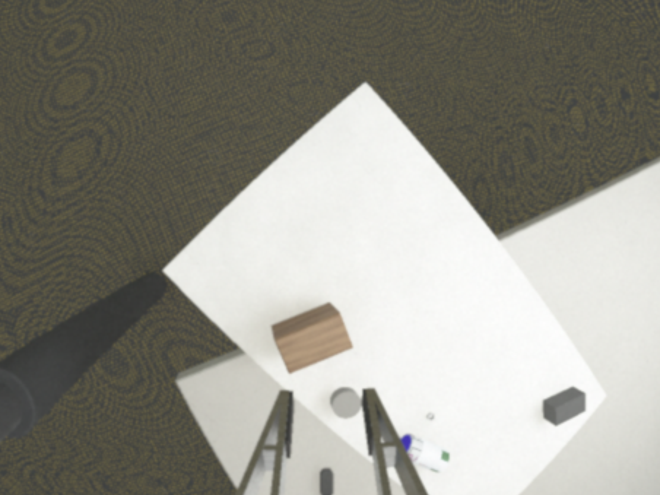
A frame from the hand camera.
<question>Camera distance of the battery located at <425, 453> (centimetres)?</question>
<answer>Around 48.7 cm.</answer>
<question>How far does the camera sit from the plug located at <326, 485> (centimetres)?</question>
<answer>Around 49.5 cm.</answer>
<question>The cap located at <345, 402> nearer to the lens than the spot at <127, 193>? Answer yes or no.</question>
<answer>Yes.</answer>
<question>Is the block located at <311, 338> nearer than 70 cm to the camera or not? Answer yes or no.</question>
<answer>Yes.</answer>
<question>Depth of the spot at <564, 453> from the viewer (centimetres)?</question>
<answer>Around 56.9 cm.</answer>
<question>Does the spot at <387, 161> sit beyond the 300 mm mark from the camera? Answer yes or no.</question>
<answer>Yes.</answer>
